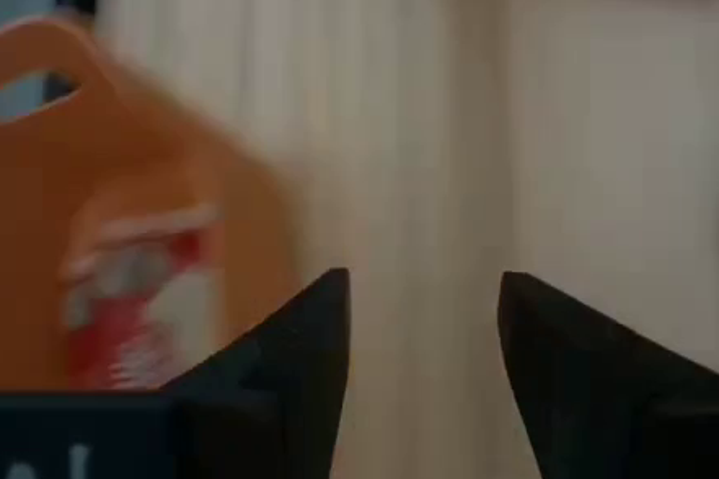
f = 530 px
Operator: which way to nudge the arm for the basket at [7, 217], left or right
Robot: Left
Operator: How far should I advance the hand so its fingertips are level with the basket at [7, 217]? A rough figure will do. Spell it out.
Robot: Sixteen centimetres
